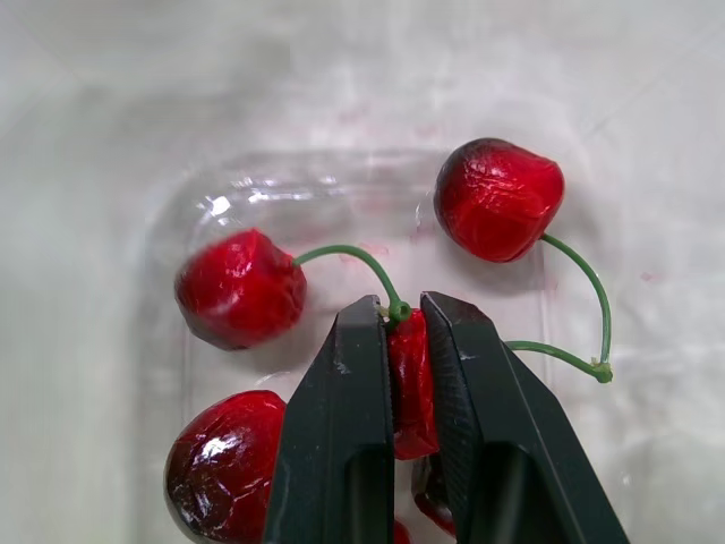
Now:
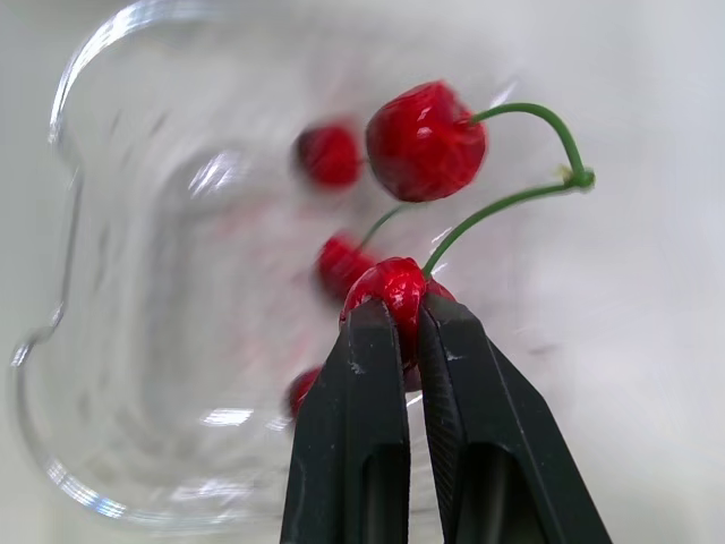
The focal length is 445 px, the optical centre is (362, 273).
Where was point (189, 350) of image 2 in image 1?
hidden
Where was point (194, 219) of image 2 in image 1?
hidden
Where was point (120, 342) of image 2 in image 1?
[101, 464]
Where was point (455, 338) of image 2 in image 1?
on the gripper
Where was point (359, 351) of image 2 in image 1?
on the gripper
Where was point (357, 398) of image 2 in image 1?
on the gripper
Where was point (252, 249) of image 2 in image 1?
hidden
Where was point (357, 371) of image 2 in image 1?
on the gripper
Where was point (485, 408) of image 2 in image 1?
on the gripper
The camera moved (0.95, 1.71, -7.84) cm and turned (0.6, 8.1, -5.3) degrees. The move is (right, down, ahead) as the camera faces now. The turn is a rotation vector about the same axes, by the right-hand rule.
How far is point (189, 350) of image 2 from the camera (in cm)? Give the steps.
Same point in image 1: hidden, so can't triangulate
Depth ≈ 19.4 cm
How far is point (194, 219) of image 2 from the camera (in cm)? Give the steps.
Same point in image 1: hidden, so can't triangulate
Depth ≈ 20.2 cm
